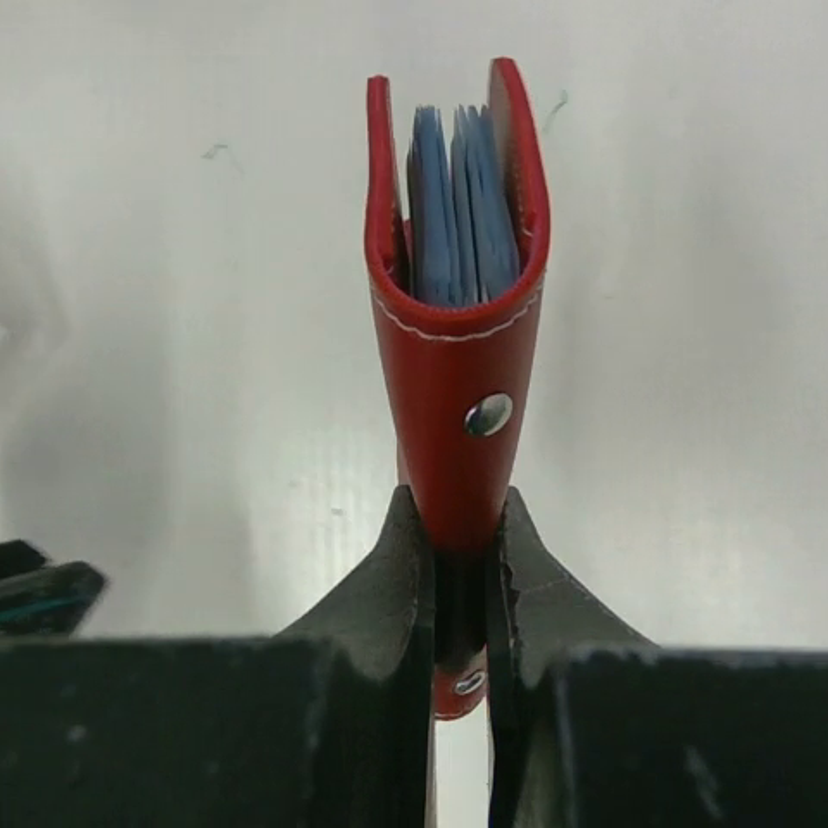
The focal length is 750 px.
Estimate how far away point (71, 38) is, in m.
0.308
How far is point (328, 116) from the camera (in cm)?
28.7
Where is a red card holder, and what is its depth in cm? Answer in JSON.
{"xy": [452, 349], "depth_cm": 8.1}
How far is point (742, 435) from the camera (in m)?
0.258
